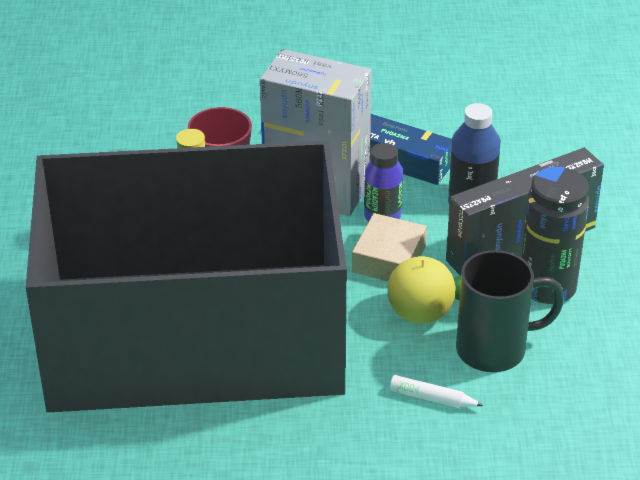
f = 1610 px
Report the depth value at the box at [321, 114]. 5.8 ft.
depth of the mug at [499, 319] 5.3 ft.
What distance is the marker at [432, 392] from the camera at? 5.3 ft.
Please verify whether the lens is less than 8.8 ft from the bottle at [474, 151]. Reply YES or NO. YES.
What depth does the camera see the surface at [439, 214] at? 6.0 ft.
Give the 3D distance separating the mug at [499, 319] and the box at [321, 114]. 1.0 ft.
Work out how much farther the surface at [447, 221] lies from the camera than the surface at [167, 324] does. 0.9 ft.
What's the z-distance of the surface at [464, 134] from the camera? 5.9 ft.
